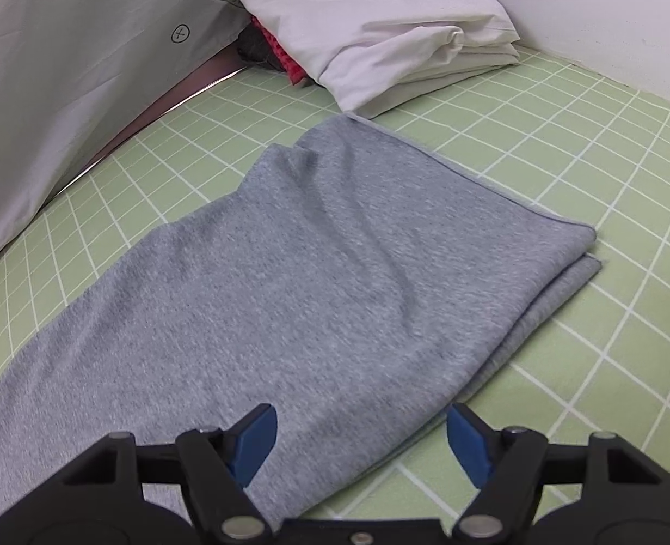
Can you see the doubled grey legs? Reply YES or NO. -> YES.
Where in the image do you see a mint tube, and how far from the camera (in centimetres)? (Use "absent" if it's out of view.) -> absent
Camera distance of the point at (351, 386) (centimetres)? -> 19.7
